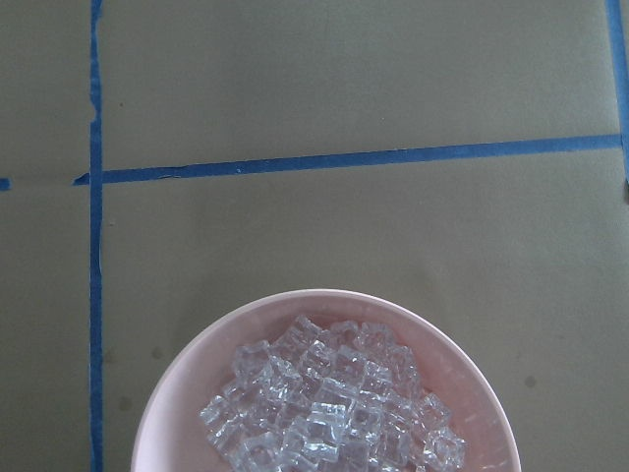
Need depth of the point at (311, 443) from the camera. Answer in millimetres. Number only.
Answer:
282
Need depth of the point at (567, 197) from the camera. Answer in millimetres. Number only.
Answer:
335
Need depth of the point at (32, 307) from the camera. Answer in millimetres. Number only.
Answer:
355
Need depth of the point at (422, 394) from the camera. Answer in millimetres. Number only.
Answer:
296
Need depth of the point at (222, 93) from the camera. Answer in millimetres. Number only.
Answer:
359
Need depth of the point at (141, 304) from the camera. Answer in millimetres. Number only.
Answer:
350
